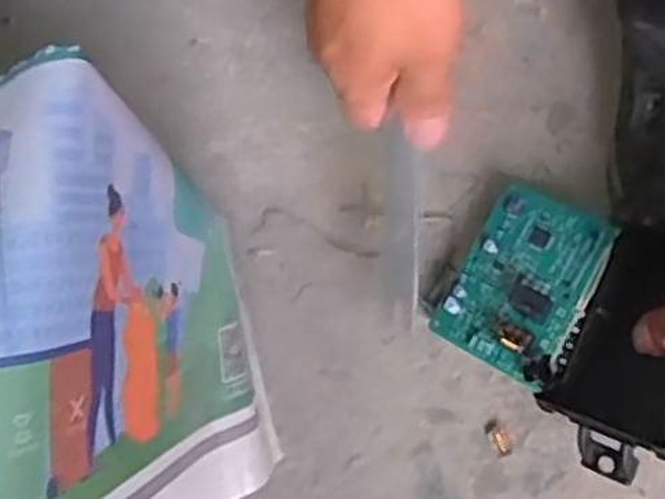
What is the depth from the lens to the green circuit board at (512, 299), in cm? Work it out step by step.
Edges: (581, 208), (490, 366)
Actual size across the line of sight ≈ 9.9 cm
Apparent size = √((581 − 490)² + (366 − 208)²) = 182 px
Focal length ≈ 860 px
Distance from the camera = focal length × actual size ÷ apparent size = 860 × 9.9 ÷ 182 = 46.8 cm
